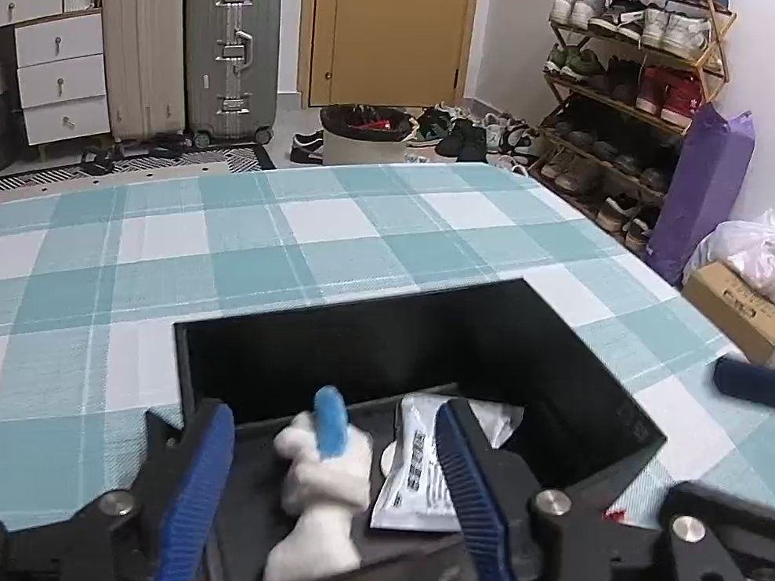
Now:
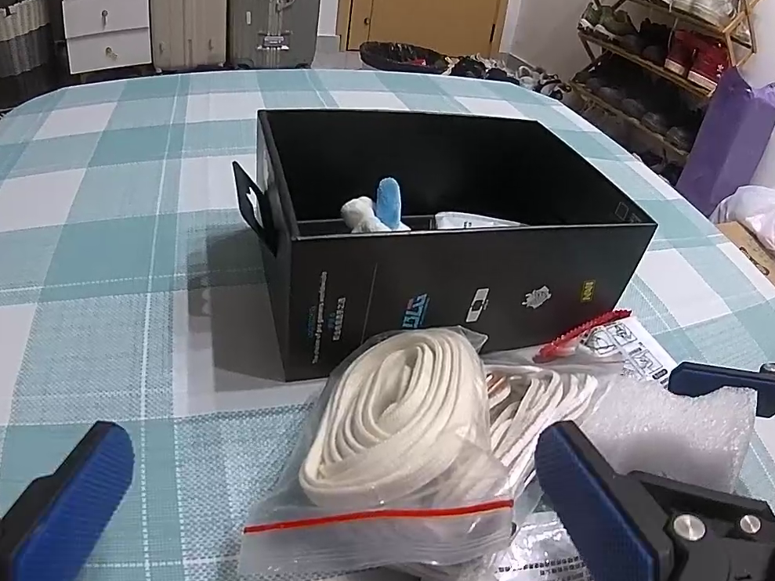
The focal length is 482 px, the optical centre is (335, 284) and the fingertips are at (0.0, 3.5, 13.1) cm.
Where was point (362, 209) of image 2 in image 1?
[300, 440]
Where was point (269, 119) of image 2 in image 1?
[188, 334]
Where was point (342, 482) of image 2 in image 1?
out of view
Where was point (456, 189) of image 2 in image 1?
[426, 358]
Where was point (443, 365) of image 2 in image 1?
out of view
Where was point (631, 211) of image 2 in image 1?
[636, 416]
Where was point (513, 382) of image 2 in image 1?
out of view
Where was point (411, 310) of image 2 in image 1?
out of view
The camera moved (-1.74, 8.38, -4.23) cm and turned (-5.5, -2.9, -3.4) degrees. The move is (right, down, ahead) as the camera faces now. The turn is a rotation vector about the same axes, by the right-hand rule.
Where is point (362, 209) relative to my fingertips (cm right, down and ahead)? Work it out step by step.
In image 1: (300, 440)
Lens distortion: small
Without the rotation = (300, 440) rotated by (5.5, 2.9, 3.4) degrees = (317, 388)
Parallax in y = 388 - 209 = 179 px
Pixels from centre = 388 - 284 = 104 px
Depth = (focal length * move down - pixels from centre * move ahead) / parallax = (482 * 8.38 - 104 * (-4.23)) / 179 = (4039.16 - (-439.92)) / 179 = 4479.08 / 179 = 25.0 cm
Right of the camera = (x - centre x) * depth / focal length = (362 - 335) * 25.0 / 482 = 1.4 cm
Down from the camera = (y - centre y) * depth / focal length = (209 - 284) * 25.0 / 482 = -3.9 cm
Offset = (right, down, depth) - fingertips = (1.4, -3.9, 25.0) - (0.0, 3.5, 13.1) = (1.4, -7.4, 11.9) cm
Would closing now pinch that exact spot? no
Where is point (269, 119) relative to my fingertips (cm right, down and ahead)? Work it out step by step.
In image 1: (188, 334)
Lens distortion: small
Without the rotation = (188, 334) rotated by (5.5, 2.9, 3.4) degrees = (214, 279)
Parallax in y = 279 - 119 = 160 px
Pixels from centre = 279 - 284 = -5 px
Depth = (focal length * move down - pixels from centre * move ahead) / parallax = (482 * 8.38 - (-5) * (-4.23)) / 160 = (4039.16 - 21.15) / 160 = 4018.01 / 160 = 25.1 cm
Right of the camera ≈ -3.6 cm
Down from the camera ≈ -9.0 cm
Offset = (right, down, depth) - fingertips = (-3.6, -9.0, 25.1) - (0.0, 3.5, 13.1) = (-3.6, -12.5, 12.0) cm
Would closing now pinch that exact spot? no
